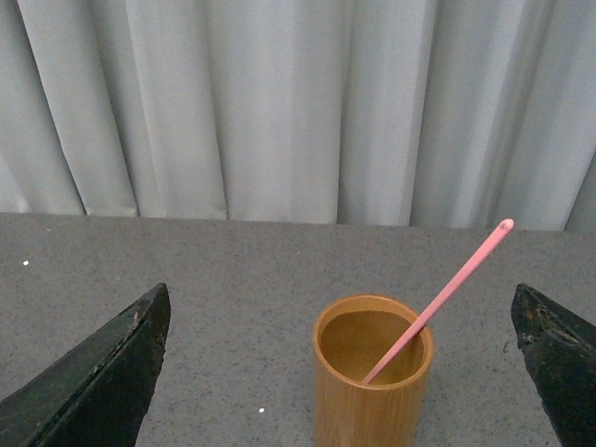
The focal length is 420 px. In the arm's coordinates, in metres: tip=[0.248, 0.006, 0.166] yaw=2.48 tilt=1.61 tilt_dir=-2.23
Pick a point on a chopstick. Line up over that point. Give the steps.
Chopstick: at (451, 285)
Going straight down, the gripper lands: below the image
Gap right in the image ≈ 0.088 m
Gap up in the image ≈ 0.137 m
Image right, in the arm's axes = (cos(yaw), sin(yaw)) = (cos(2.48), sin(2.48)) = (-0.789, 0.614)
Image up, in the arm's axes = (-sin(yaw), cos(yaw)) = (-0.614, -0.789)
Move = gap right × image right + gap up × image up = 0.088 × (-0.789, 0.614) + 0.137 × (-0.614, -0.789) = (-0.154, -0.054) m
Goal = tip + move = (0.248, 0.006) + (-0.154, -0.054) = (0.094, -0.048) m
Length of the move = √((-0.154)² + (-0.054)²) = 0.163 m
Lined up before the move (within 0.02 m)? 0.163 ≥ 0.02, so no
